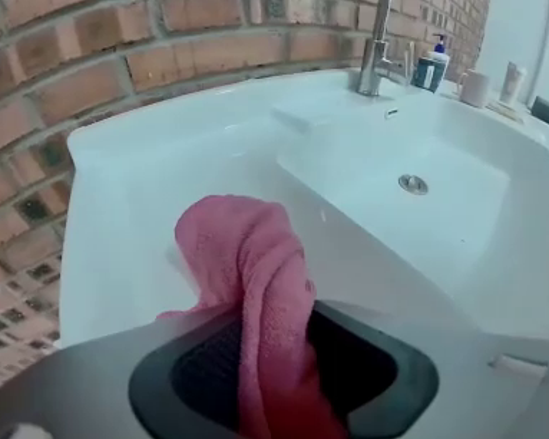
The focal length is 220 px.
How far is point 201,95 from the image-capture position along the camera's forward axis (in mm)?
267

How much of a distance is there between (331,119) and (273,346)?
0.999 ft

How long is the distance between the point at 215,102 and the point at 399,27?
0.529 metres

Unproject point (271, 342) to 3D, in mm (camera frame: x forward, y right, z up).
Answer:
(84, -1, -51)

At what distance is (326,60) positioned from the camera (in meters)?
0.350

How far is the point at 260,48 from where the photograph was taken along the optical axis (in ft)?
0.897

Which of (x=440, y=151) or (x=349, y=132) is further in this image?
(x=440, y=151)

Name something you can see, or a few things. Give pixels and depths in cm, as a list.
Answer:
- white sink (470,254): 27.7 cm

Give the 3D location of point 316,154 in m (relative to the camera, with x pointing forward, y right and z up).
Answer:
(0.305, 0.061, 0.096)

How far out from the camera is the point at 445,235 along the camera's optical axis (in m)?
0.308

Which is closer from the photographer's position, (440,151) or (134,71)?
(134,71)

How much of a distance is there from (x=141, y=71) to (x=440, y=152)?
0.661 meters

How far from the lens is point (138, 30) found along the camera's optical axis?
0.175m

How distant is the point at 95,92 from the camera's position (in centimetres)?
19.2

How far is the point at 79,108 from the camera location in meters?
0.191

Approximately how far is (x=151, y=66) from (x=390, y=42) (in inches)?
21.79

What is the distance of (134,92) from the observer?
0.221m

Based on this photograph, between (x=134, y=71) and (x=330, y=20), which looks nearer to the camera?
(x=134, y=71)
